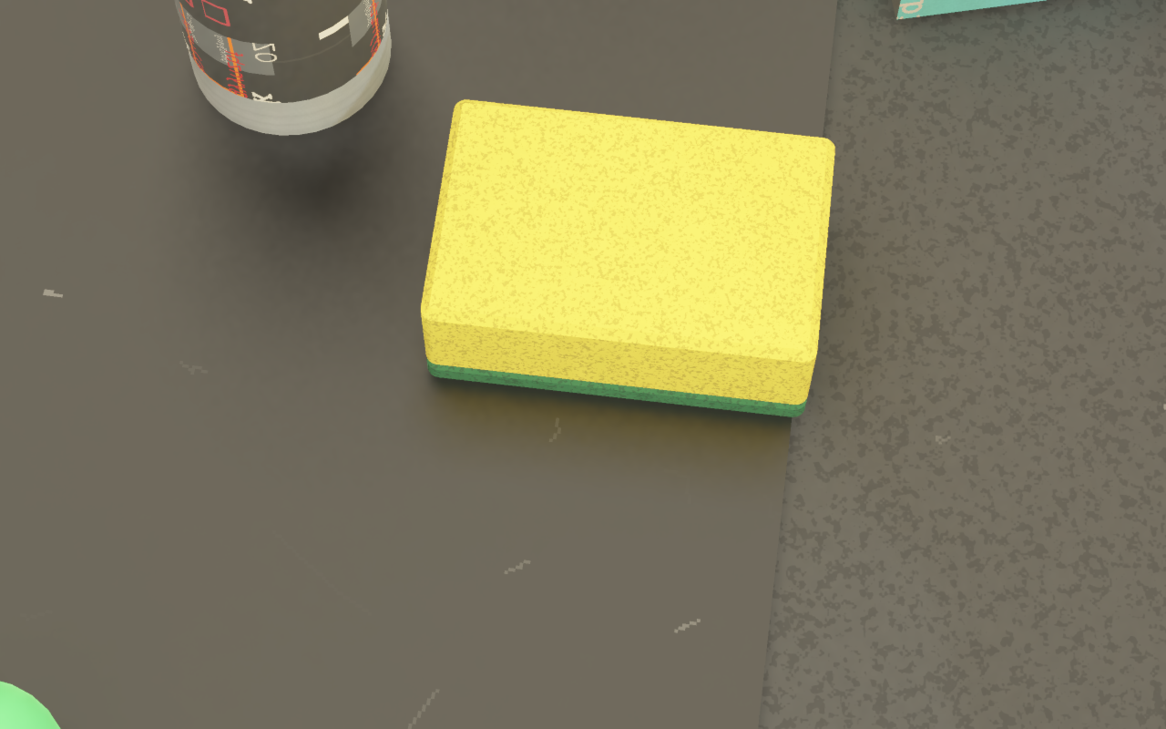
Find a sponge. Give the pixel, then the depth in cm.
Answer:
(629, 258), 53.1 cm

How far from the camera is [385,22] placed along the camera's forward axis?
22.67 inches

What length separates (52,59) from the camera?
23.23 inches

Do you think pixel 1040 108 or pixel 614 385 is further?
pixel 1040 108

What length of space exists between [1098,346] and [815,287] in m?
0.076

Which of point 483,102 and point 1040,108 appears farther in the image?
point 1040,108

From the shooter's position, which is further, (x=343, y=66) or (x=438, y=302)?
(x=343, y=66)

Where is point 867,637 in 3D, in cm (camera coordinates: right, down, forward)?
(6.2, 6.0, 53.0)

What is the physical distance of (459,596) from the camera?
53.2cm

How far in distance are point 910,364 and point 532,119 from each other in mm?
104

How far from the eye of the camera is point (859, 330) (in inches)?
22.13

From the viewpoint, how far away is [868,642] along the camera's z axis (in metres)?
0.530

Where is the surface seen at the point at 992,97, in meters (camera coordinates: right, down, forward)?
(0.100, -0.065, 0.589)

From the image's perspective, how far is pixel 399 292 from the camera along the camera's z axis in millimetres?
564

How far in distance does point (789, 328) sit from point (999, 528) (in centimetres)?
6.8

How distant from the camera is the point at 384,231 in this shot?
0.570 metres

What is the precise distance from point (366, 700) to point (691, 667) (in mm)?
71

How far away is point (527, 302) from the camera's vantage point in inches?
20.73
